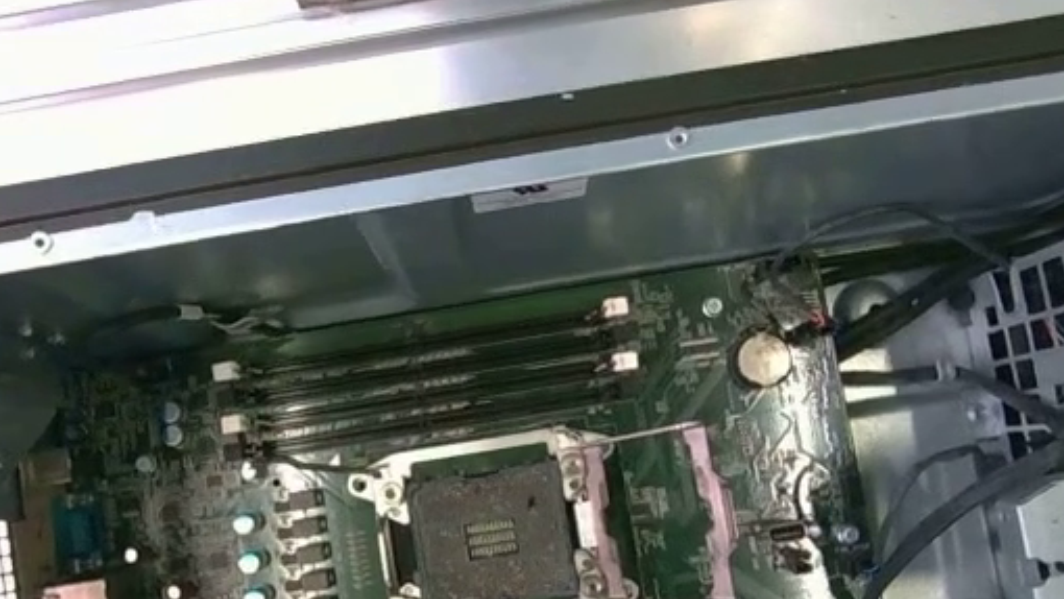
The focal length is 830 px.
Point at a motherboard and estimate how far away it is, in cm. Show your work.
Position in the image: (297, 506)
Edge pixels: (55, 541), (866, 538)
Size in the image = √((866 - 55)² + (541 - 538)²) = 811 px
Real size ≈ 30.7 cm
Depth = focal length · real size / size in the image = 830 · 30.7 / 811 = 31.4 cm
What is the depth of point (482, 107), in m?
0.175
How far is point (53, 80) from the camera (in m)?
0.356
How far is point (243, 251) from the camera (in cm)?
22.9
